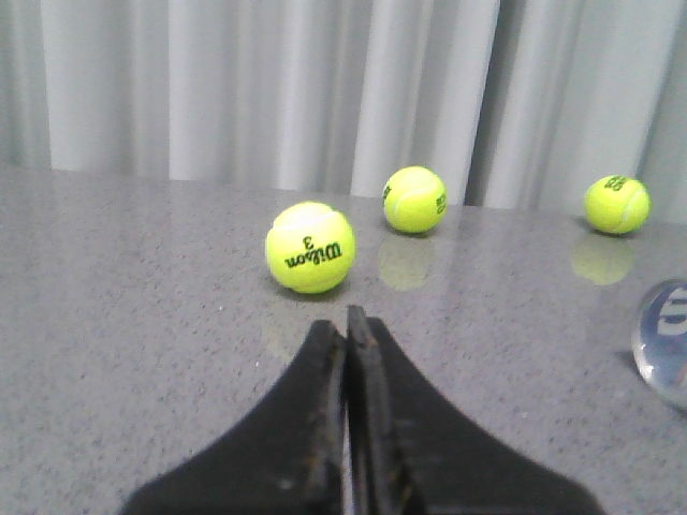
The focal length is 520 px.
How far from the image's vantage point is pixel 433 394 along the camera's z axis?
0.085m

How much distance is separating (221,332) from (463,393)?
0.156 meters

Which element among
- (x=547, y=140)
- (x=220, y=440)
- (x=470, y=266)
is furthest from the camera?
(x=547, y=140)

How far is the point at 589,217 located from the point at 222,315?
0.455 meters

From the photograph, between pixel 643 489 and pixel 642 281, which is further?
pixel 642 281

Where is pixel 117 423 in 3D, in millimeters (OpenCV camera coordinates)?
(-110, 92, 258)

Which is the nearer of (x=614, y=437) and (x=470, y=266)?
(x=614, y=437)

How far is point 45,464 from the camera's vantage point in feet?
0.758

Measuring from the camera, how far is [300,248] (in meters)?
0.373

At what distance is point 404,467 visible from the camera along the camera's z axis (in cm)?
6.5

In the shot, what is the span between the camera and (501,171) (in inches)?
26.77

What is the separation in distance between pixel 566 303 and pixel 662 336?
0.294 ft

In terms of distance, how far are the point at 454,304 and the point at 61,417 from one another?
0.273 metres

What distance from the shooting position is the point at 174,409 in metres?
0.271

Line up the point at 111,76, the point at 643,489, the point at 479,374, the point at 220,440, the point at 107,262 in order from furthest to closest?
the point at 111,76, the point at 107,262, the point at 479,374, the point at 643,489, the point at 220,440

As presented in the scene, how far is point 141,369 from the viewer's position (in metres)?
0.299

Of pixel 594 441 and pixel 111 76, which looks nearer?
pixel 594 441

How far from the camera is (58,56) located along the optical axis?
0.609 m

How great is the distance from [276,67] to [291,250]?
1.102 ft

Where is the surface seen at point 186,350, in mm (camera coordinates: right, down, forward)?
(-96, 71, 320)

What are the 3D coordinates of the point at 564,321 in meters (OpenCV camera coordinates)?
(0.166, 0.066, 0.401)

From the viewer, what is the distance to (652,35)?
0.618m

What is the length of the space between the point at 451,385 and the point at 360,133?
0.415 m
